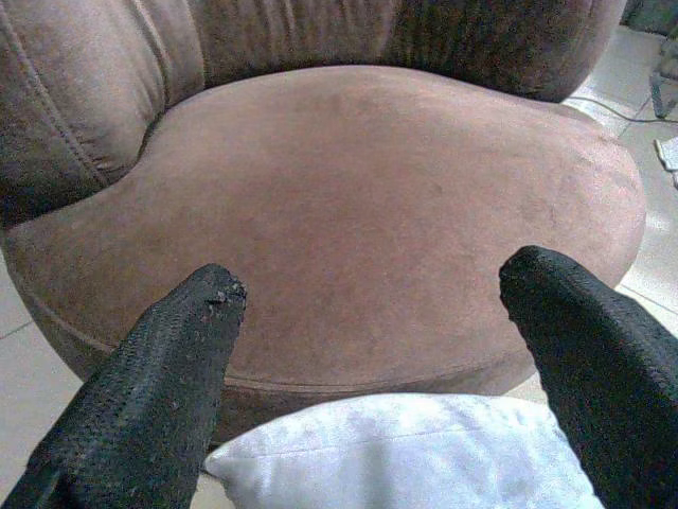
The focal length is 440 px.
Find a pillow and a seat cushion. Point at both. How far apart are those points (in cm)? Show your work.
Pillow: pixel (389, 451), depth ~ 28.3 cm
Seat cushion: pixel (368, 195), depth ~ 41.7 cm
Offset in the image plane ~ 18.5 cm
Depth offset = 41.7 - 28.3 = 13.4 cm
Total distance = sqrt(offset in the image plane**2 + depth offset**2) = sqrt(18.5**2 + 13.4**2) = 22.8 cm
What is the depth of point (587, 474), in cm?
7.4
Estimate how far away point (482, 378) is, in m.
0.40
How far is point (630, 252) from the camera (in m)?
0.49
